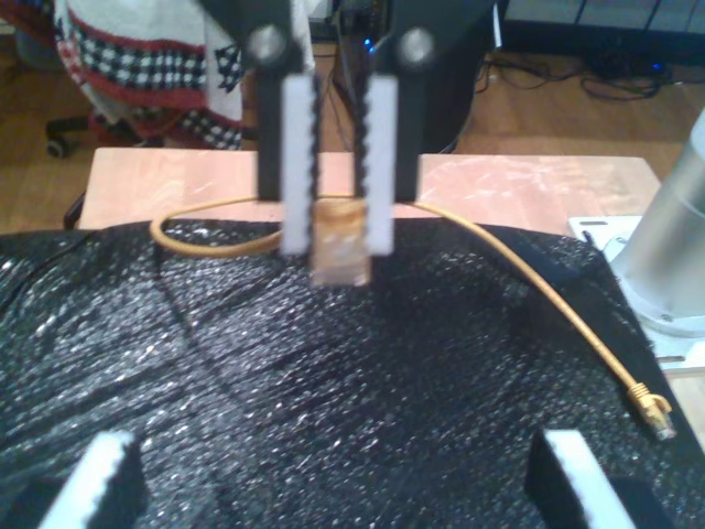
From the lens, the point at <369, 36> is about 184 centimetres away.
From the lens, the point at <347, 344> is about 48 centimetres away.
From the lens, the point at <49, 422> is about 41 centimetres away.
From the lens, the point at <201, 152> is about 72 centimetres away.
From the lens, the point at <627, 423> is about 47 centimetres away.
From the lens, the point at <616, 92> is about 244 centimetres away.
